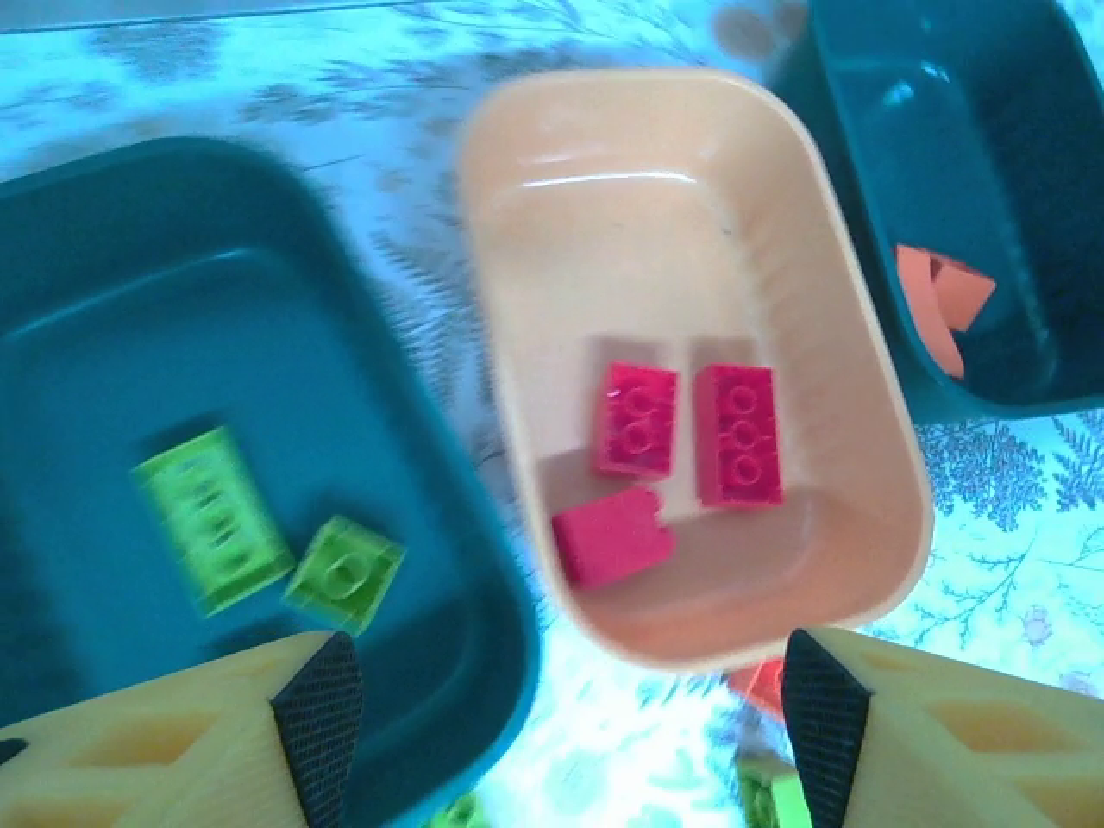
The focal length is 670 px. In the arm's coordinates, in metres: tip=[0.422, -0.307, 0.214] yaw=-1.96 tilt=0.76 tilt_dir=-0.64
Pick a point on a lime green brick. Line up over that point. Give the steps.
Lime green brick: at (232, 551)
Where the gripper would land: (461, 628)
Offset right in the picture ≈ -0.088 m
Offset up in the picture ≈ 0.030 m
Picture right, in the arm's axes = (cos(yaw), sin(yaw)) = (cos(-1.96), sin(-1.96)) = (-0.379, -0.925)
Picture up, in the arm's axes = (-sin(yaw), cos(yaw)) = (0.925, -0.379)
Move = offset right · picture right + offset up · picture up = -0.088 · (-0.379, -0.925) + 0.030 · (0.925, -0.379) = (0.061, 0.070) m
New position = tip + move = (0.422, -0.307) + (0.061, 0.070) = (0.483, -0.237) m
Length of the move = √(0.061² + 0.070²) = 0.093 m
Lined up to begin with (within 0.02 m)? 0.093 ≥ 0.02, so no
